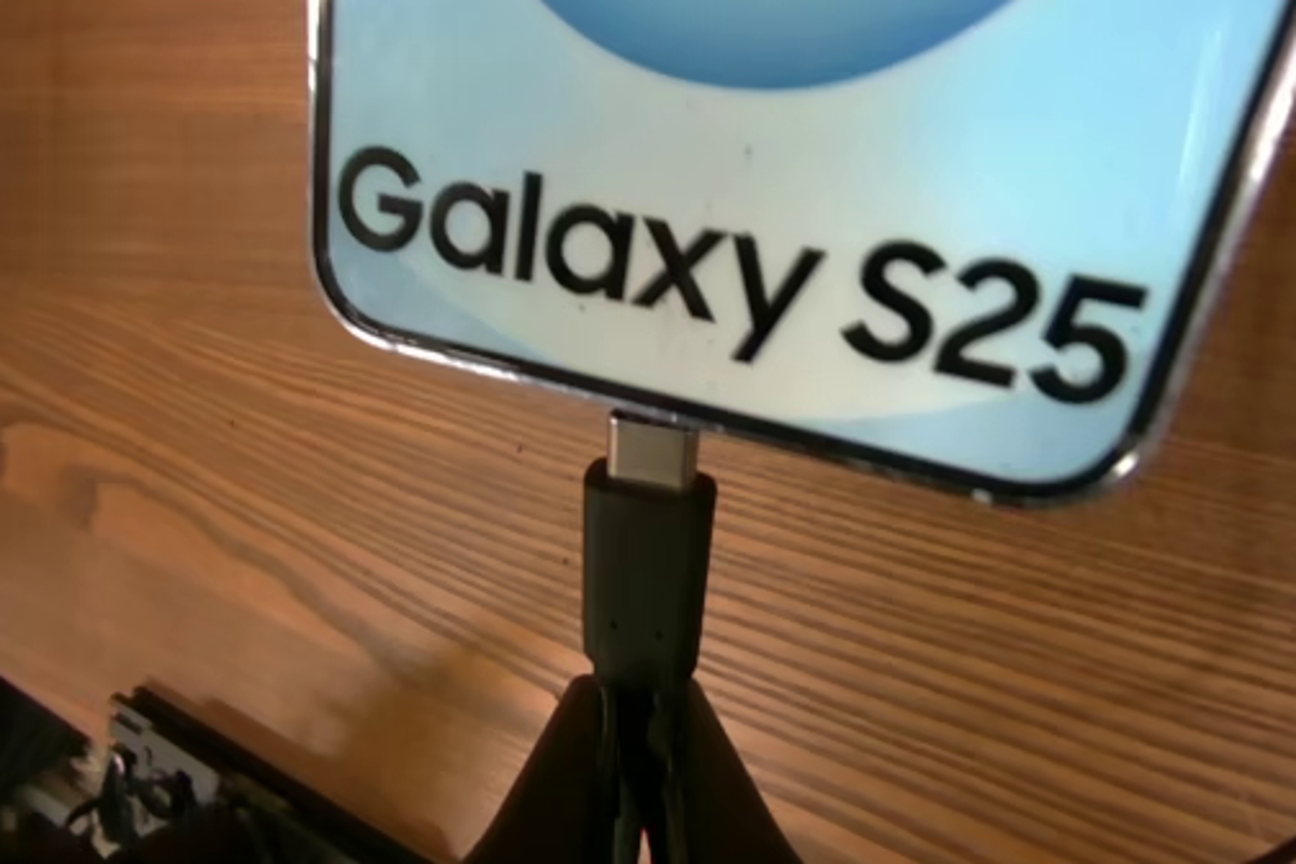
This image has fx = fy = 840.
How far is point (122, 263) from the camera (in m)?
0.514
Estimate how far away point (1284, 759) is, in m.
0.237
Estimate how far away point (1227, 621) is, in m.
0.242
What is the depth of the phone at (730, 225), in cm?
6.5
